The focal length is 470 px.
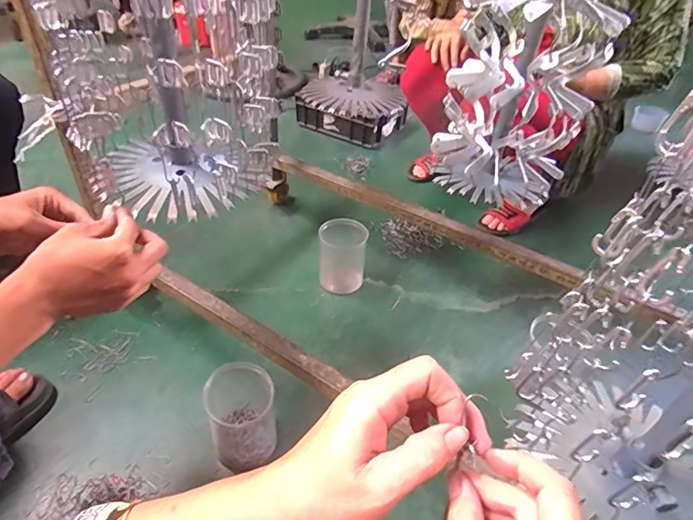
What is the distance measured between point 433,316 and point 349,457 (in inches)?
31.49

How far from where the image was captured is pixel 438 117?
3.957ft

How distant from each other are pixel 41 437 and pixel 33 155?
91.9 cm

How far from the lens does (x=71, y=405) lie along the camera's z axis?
2.648 feet

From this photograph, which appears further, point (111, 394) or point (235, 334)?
point (111, 394)

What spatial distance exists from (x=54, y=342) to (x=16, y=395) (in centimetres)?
15.2

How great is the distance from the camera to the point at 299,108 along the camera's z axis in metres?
1.76

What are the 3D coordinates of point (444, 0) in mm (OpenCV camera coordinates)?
(423, -1117, 2015)

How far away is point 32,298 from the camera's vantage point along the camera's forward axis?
39.5 centimetres

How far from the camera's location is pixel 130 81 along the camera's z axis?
602mm

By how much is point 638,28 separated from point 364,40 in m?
0.70

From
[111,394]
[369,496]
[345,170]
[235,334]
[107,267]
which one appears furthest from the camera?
[345,170]

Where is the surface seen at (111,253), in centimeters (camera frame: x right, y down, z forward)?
(-21.0, -0.6, 41.9)

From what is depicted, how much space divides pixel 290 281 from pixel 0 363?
69.7cm

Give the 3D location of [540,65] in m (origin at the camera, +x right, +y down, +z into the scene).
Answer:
(0.266, -0.266, 0.643)

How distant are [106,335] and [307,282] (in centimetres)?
42.4

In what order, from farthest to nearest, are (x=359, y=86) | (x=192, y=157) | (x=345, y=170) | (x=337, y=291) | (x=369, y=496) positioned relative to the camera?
(x=345, y=170) → (x=337, y=291) → (x=359, y=86) → (x=192, y=157) → (x=369, y=496)

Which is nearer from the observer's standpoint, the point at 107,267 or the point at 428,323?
the point at 107,267

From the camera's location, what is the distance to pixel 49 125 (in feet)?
2.44

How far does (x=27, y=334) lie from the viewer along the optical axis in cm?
40.0

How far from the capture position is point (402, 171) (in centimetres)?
155.7

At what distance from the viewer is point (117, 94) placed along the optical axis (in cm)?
59.3

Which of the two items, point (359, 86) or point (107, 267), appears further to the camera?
point (359, 86)
